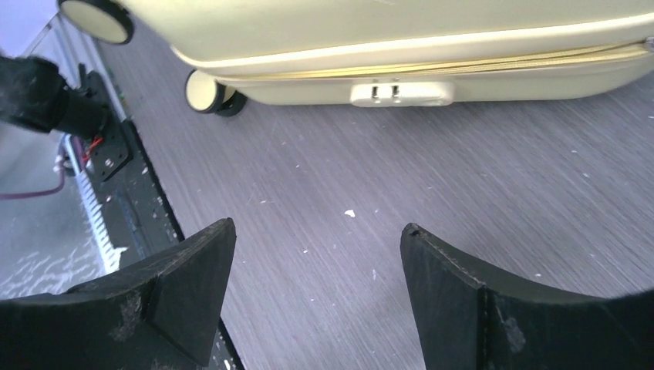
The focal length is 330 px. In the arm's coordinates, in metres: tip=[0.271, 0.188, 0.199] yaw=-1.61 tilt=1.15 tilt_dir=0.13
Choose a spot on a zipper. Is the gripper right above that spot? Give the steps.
Zipper: at (618, 52)
Where the gripper would land: (388, 253)
Gap right in the picture ≈ 0.152 m
Gap up in the picture ≈ 0.098 m
Picture right, in the arm's axes = (cos(yaw), sin(yaw)) = (cos(-1.61), sin(-1.61)) = (-0.039, -0.999)
Picture up, in the arm's axes = (-sin(yaw), cos(yaw)) = (0.999, -0.039)
Move = gap right × picture right + gap up × picture up = 0.152 × (-0.039, -0.999) + 0.098 × (0.999, -0.039) = (0.092, -0.156) m
New position = tip + move = (0.271, 0.188) + (0.092, -0.156) = (0.363, 0.032) m
Distance to move = √(0.092² + (-0.156)²) = 0.181 m
Lined up (within 0.02 m)? 0.181 ≥ 0.02, so no
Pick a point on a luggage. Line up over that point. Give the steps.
Luggage: at (371, 53)
Where the gripper would land: (388, 253)
Gap right in the picture ≈ 0.018 m, ignoring height (the point only appears left of the landing spot because of the viewpoint)
Gap up in the picture ≈ 0.122 m
Picture right, in the arm's axes = (cos(yaw), sin(yaw)) = (cos(-1.61), sin(-1.61)) = (-0.039, -0.999)
Picture up, in the arm's axes = (-sin(yaw), cos(yaw)) = (0.999, -0.039)
Move = gap right × picture right + gap up × picture up = 0.018 × (-0.039, -0.999) + 0.122 × (0.999, -0.039) = (0.121, -0.023) m
New position = tip + move = (0.271, 0.188) + (0.121, -0.023) = (0.392, 0.165) m
Distance to move = √(0.121² + (-0.023)²) = 0.123 m
Lined up before the move (within 0.02 m)? 0.123 ≥ 0.02, so no
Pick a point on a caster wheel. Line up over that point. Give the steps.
Caster wheel: at (99, 17)
Where the gripper would land: (388, 253)
Gap right in the picture ≈ -0.201 m
Gap up in the picture ≈ 0.187 m
Picture right, in the arm's axes = (cos(yaw), sin(yaw)) = (cos(-1.61), sin(-1.61)) = (-0.039, -0.999)
Picture up, in the arm's axes = (-sin(yaw), cos(yaw)) = (0.999, -0.039)
Move = gap right × picture right + gap up × picture up = -0.201 × (-0.039, -0.999) + 0.187 × (0.999, -0.039) = (0.195, 0.194) m
New position = tip + move = (0.271, 0.188) + (0.195, 0.194) = (0.466, 0.382) m
Distance to move = √(0.195² + 0.194²) = 0.275 m
Lined up before the move (within 0.02 m)? 0.275 ≥ 0.02, so no
